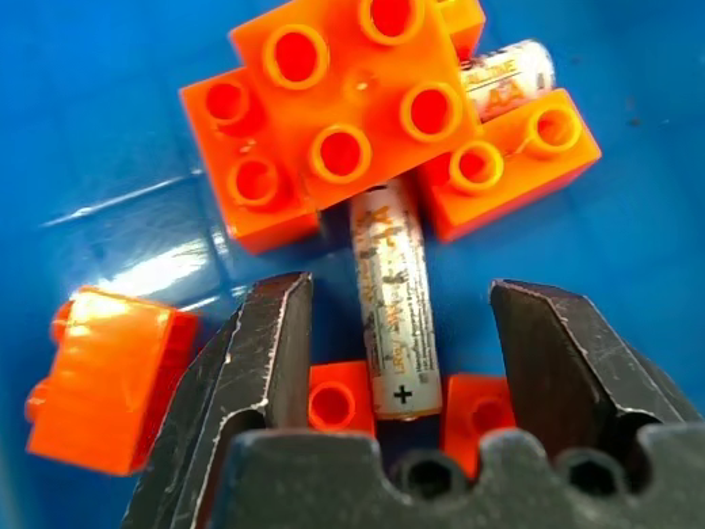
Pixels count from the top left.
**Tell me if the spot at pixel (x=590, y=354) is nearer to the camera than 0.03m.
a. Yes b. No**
b

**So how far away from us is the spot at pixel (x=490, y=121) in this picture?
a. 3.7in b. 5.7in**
a

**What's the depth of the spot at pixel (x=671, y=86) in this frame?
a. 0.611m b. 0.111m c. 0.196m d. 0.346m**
b

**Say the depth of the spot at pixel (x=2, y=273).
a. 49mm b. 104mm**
b

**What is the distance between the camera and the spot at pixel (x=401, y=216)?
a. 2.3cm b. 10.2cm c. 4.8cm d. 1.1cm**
b

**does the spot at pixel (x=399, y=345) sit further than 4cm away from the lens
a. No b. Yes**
b

